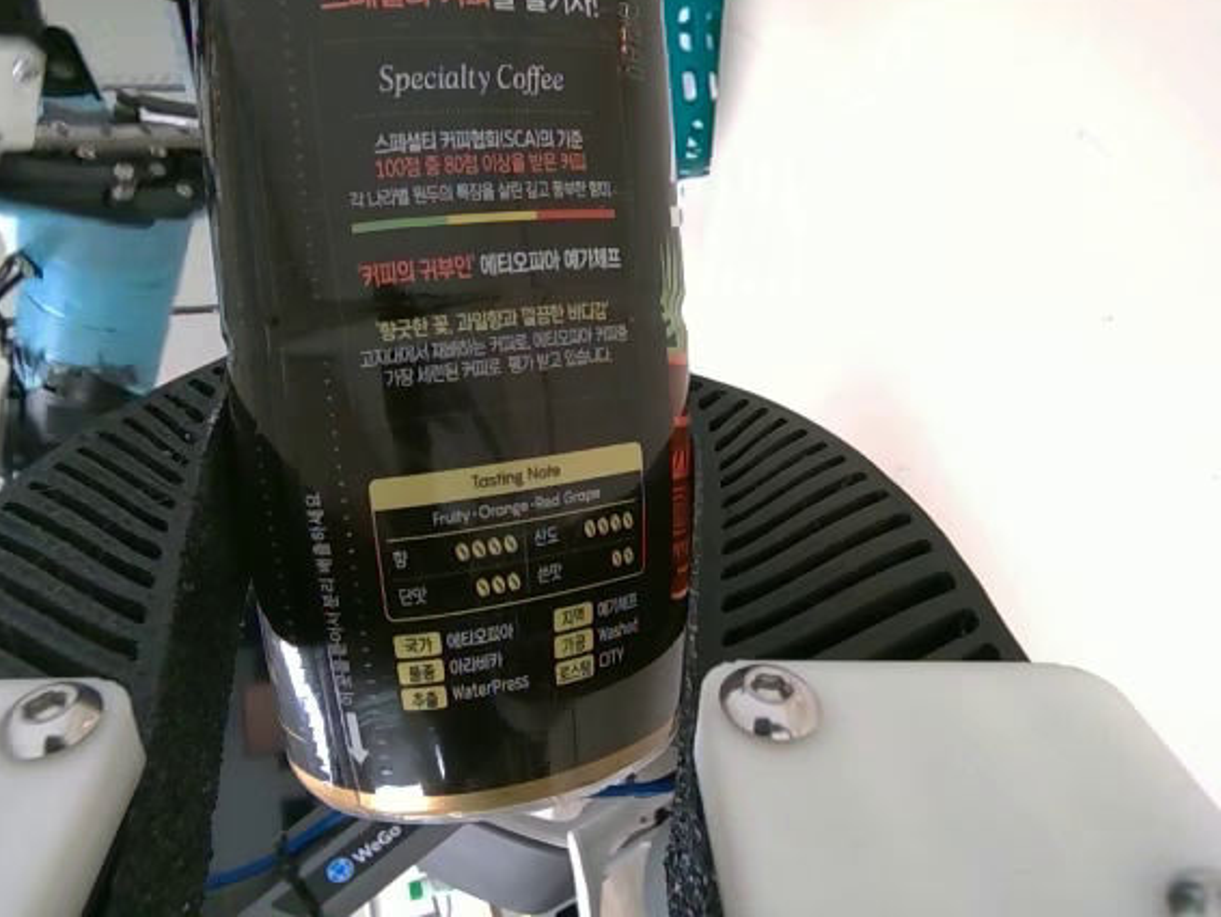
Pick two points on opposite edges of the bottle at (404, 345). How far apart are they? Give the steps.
Actual span: about 5.4 cm
Endpoints: (227, 358), (684, 326)
Span in pixels = sqrt((684 - 227)^2 + (358 - 326)^2) = 458 px
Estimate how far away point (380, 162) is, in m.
0.088
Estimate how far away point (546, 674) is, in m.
0.096
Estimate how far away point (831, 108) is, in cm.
40.2
